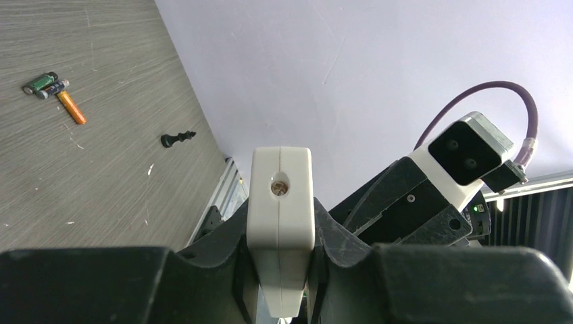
How far off is the surface at <203, 133> from whoever took this picture?
0.707 metres
Looking from the camera, how much further away is the surface at <169, 40> than the surface at <80, 111>?
0.270 metres
As seen in the photo, which lies farther from the camera: the surface at <388, 199> or the surface at <205, 251>?
The surface at <388, 199>
Tell me the distance from the camera to the surface at <76, 277>.
0.032 metres
Depth reading at the surface at <318, 133>?
0.782 metres
How far do you reckon the surface at <203, 133> is from the surface at <169, 40>?
0.218 metres
